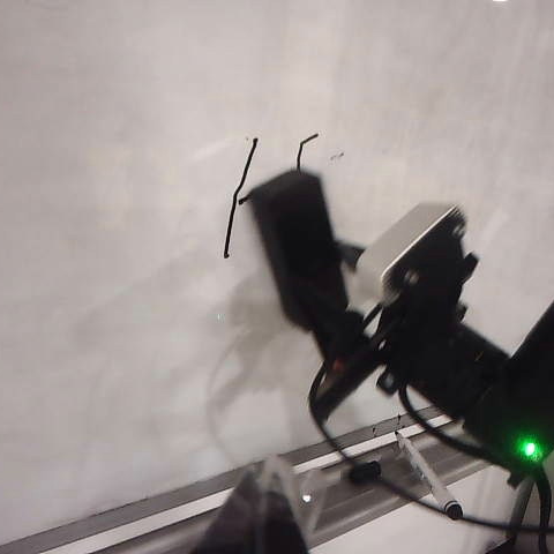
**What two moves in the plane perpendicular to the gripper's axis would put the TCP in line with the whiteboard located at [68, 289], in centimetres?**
left by 14.3 centimetres; down by 8.6 centimetres

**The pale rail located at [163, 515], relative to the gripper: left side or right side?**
left

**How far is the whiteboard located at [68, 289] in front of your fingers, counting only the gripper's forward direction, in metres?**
0.219 metres

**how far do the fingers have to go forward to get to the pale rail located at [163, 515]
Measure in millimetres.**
222 millimetres

